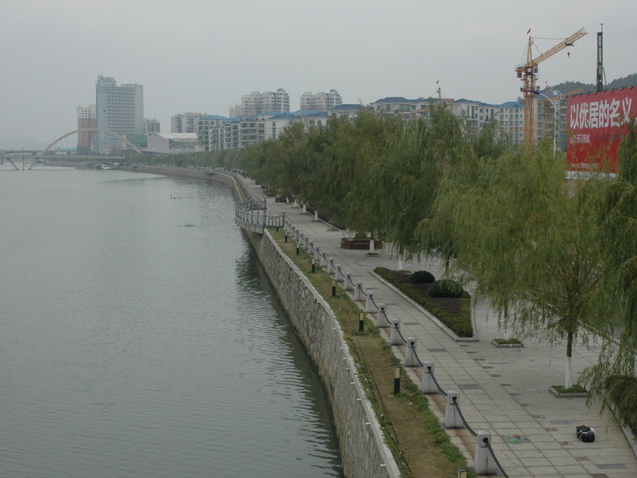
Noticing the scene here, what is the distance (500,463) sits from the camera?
1234cm

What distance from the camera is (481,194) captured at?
20905 mm

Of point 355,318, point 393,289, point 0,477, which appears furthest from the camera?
point 393,289

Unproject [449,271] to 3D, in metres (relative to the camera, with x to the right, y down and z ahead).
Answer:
(3.31, 0.83, 19.90)

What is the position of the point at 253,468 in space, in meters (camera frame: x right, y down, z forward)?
(-1.40, 4.94, 17.06)

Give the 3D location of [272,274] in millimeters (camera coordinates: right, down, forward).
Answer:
(-2265, 1729, 38917)

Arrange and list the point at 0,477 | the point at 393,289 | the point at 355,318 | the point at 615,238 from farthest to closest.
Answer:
the point at 393,289, the point at 355,318, the point at 0,477, the point at 615,238

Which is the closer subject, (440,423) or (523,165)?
(440,423)

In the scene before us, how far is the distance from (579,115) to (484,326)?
71.5 ft

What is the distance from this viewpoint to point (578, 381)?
12.4 metres

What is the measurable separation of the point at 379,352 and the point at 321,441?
2.52 metres

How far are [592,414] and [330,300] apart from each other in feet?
39.8

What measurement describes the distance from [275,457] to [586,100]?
2874cm

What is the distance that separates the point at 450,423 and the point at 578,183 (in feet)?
17.6

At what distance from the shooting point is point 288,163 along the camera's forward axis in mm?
57325

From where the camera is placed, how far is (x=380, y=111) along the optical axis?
4163 centimetres

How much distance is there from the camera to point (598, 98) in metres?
37.9

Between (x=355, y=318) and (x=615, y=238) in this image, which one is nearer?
(x=615, y=238)

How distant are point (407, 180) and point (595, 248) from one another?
15.3 meters

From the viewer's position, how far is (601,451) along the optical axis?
12815mm

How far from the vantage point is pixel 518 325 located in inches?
841

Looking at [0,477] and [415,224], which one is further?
[415,224]

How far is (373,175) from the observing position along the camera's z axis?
100 ft
